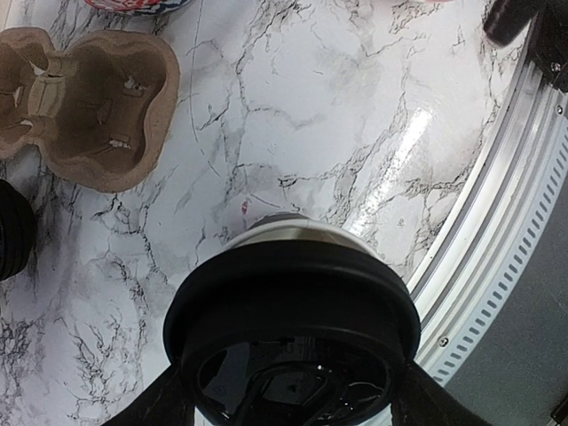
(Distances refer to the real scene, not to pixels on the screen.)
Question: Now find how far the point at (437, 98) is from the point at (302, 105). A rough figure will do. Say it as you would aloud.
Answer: eleven centimetres

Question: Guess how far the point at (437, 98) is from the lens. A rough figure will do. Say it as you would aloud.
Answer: twenty-one centimetres

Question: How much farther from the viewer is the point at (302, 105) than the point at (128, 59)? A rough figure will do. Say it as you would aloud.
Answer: five centimetres

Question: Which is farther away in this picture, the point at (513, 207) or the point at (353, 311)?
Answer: the point at (513, 207)

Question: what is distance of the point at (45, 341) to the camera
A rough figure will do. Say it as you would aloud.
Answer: twenty-two centimetres

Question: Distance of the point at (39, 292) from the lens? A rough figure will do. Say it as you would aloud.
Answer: twenty-two centimetres

